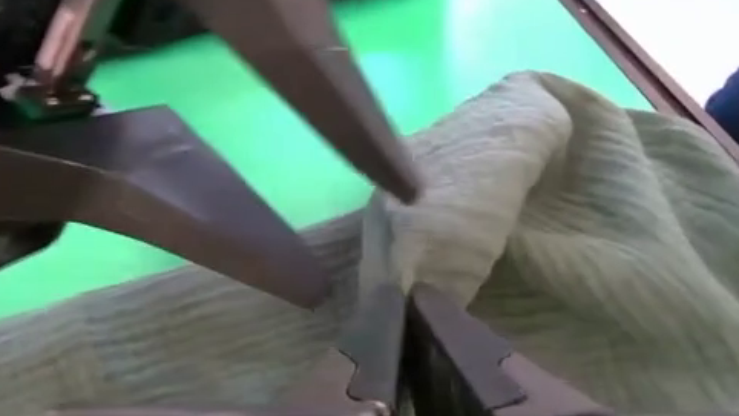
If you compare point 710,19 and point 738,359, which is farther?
point 710,19

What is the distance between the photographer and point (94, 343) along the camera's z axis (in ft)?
0.587

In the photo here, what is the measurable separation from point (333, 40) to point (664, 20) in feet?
5.843

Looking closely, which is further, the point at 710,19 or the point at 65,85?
the point at 710,19

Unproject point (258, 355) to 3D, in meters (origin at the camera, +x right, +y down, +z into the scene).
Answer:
(-0.040, 0.053, 0.175)

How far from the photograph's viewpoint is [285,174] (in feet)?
0.782

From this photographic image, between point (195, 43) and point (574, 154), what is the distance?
23.3 centimetres

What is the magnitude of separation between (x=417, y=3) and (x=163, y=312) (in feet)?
0.766

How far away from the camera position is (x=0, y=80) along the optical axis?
0.105m

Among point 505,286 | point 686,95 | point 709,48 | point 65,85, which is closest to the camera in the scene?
point 65,85

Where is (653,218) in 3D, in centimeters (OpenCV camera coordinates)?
(9.3, 0.4, 16.8)

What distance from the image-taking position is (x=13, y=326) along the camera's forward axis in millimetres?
187

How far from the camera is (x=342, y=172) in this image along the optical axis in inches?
9.33

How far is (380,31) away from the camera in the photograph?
295 mm

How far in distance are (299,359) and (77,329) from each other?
88 millimetres

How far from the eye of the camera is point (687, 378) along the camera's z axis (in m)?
0.150

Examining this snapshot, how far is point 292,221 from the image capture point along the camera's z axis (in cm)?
22.1

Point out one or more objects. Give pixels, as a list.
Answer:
- hump (569,140)
- green cloth (376,272)
